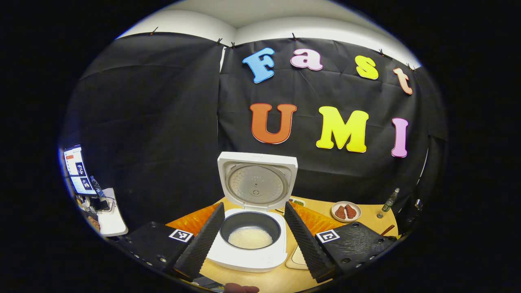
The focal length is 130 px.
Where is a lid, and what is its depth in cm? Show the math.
Pixel: (257, 175)
Edge pixels: (220, 178), (293, 185)
Apparent size = sqrt((293 - 220)^2 + (185 - 178)^2) = 73 px
Physical size ≈ 22.2 cm
Depth = focal length * physical size / apparent size = 130 * 22.2 / 73 = 39.5 cm
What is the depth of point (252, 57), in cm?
76.0
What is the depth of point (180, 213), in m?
0.750
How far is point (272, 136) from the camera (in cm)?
84.9
